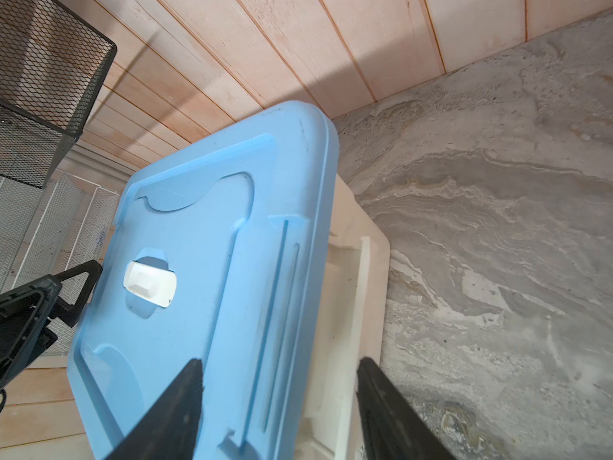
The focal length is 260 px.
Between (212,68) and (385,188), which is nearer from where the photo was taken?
(385,188)

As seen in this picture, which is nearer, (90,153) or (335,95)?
(335,95)

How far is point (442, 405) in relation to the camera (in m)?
0.219

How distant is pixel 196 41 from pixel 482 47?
1.018 ft

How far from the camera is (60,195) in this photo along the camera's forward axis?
1.550 ft

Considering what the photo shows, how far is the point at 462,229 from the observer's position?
247 millimetres

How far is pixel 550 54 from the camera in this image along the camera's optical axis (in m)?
0.246

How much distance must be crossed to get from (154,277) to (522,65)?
0.366 m

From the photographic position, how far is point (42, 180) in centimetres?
41.6

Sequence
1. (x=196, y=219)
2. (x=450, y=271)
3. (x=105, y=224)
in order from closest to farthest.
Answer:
(x=196, y=219), (x=450, y=271), (x=105, y=224)

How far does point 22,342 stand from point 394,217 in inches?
14.21

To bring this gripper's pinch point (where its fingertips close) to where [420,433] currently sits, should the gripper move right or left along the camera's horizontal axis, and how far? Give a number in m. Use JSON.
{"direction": "right", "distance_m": 0.040}

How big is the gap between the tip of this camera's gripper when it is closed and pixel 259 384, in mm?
18

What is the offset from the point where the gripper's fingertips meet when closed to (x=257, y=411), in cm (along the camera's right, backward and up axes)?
(-0.8, -0.9, -2.0)

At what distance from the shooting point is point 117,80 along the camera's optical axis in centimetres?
36.4

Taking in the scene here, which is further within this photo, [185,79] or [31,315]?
[185,79]

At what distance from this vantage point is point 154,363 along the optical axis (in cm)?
16.0

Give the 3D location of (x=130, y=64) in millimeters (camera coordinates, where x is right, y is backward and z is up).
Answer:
(-250, -336, 222)

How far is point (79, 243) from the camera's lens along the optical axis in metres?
0.491

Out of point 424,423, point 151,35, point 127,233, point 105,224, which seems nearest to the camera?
point 424,423

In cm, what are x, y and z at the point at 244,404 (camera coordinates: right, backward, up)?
(-2.6, -10.5, -6.8)

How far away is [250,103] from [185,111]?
12.5 cm

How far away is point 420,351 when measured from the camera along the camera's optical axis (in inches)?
9.37

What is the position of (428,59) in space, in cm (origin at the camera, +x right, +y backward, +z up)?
(12.9, -28.7, 17.1)

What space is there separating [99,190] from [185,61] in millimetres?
358

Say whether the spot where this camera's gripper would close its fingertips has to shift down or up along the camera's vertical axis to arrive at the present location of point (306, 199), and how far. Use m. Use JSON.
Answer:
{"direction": "up", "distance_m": 0.062}

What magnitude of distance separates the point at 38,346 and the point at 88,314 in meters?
0.050
